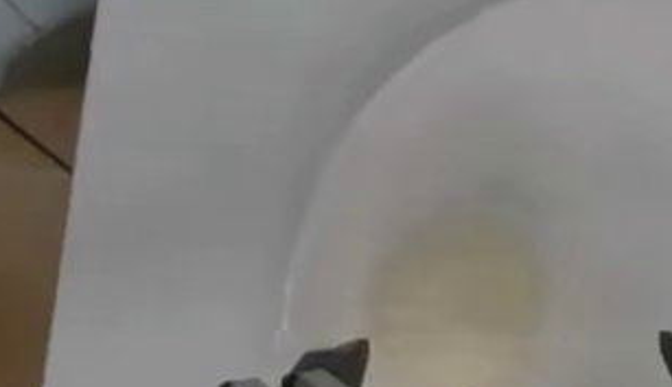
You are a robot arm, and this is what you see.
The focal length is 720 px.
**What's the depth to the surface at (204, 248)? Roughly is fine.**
Looks like 34 cm.

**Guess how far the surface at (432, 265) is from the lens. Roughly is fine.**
Maybe 33 cm.

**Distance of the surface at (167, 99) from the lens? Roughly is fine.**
34 cm.

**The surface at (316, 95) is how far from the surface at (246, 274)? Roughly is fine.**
About 9 cm apart.

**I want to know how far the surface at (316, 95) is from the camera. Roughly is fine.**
I'd estimate 33 cm.

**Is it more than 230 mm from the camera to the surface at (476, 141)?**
Yes.

